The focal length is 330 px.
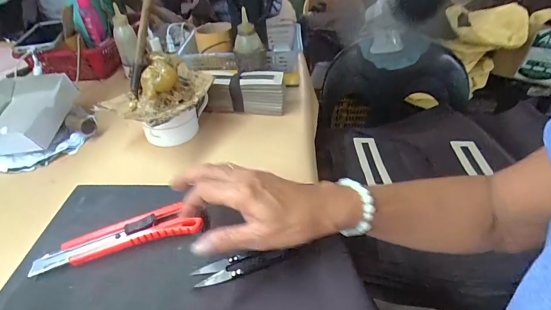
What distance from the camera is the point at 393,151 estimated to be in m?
0.677

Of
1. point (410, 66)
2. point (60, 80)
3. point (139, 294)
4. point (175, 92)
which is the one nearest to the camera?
point (139, 294)

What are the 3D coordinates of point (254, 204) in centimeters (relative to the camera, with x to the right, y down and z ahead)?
(-1.7, 3.9, 26.1)

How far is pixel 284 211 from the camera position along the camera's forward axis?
0.865 feet

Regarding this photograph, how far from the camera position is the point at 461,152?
62.6cm

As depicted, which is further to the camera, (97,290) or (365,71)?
(365,71)

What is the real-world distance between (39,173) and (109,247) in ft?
0.758

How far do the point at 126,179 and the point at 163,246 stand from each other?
0.160 m

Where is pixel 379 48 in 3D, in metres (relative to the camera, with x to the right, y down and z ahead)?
(0.267, -0.272, 0.839)

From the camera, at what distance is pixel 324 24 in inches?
60.25

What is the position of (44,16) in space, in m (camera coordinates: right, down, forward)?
(-1.335, -0.803, 1.850)

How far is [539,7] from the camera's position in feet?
4.945

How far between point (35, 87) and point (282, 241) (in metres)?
0.510

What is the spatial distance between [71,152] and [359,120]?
68.5 centimetres

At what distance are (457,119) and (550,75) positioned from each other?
3.473ft

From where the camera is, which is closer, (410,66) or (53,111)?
(53,111)

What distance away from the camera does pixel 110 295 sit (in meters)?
0.285

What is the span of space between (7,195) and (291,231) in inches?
15.62

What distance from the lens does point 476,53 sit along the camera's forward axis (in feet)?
4.605

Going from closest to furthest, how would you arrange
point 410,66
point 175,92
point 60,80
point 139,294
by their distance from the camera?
1. point 139,294
2. point 175,92
3. point 60,80
4. point 410,66

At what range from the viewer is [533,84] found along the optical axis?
4.716 ft

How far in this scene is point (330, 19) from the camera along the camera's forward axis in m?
1.494
